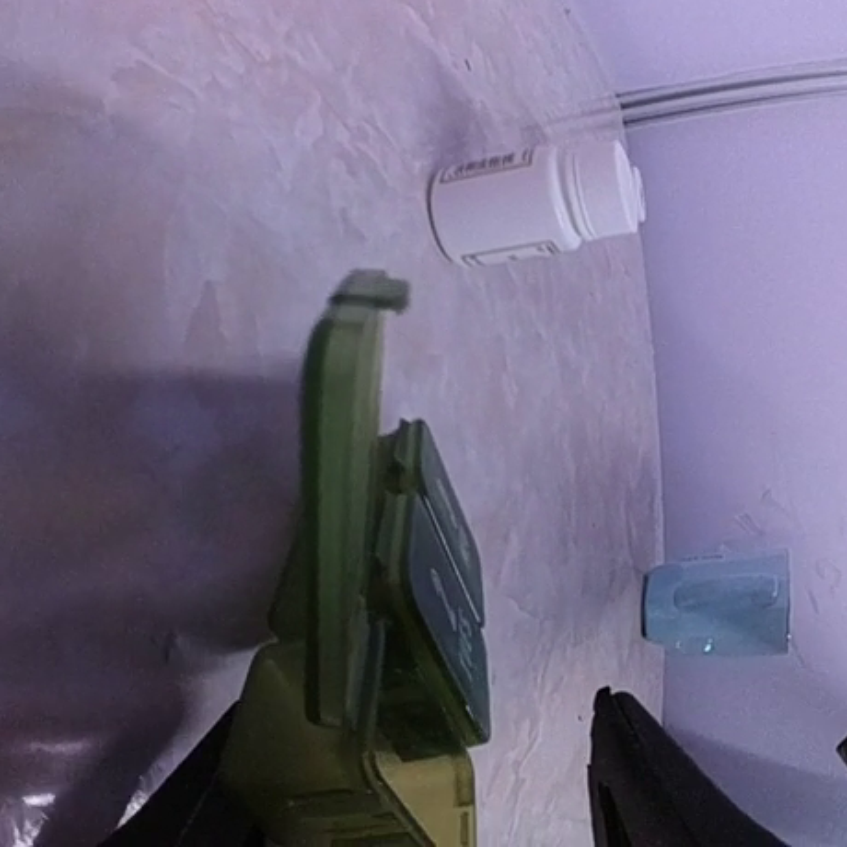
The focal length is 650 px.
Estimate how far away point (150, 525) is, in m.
0.10
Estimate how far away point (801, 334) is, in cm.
59.2
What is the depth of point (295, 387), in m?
0.13
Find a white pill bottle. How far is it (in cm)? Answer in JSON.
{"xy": [544, 201], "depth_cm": 17.7}
